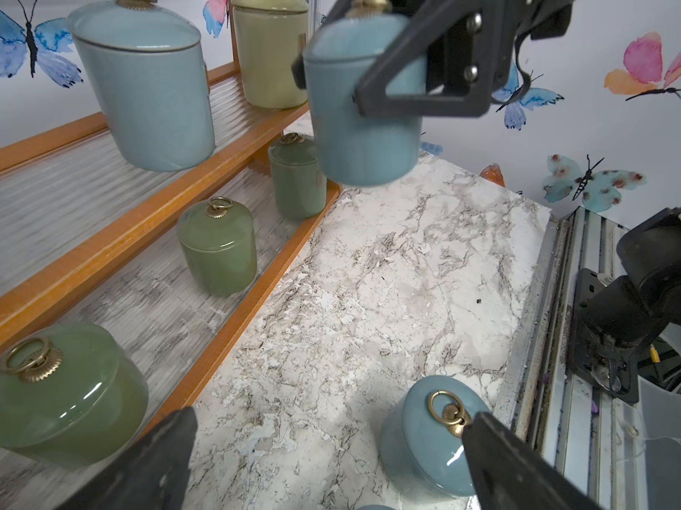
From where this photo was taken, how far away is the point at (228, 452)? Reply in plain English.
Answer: Measured from the camera, the point at (228, 452) is 0.242 metres away.
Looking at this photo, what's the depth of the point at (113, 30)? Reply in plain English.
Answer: The distance between the lens and the point at (113, 30) is 0.170 metres.
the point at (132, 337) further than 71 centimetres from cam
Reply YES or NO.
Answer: NO
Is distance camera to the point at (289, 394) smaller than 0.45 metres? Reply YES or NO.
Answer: YES
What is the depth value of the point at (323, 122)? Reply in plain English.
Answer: The distance between the lens and the point at (323, 122) is 0.169 metres.
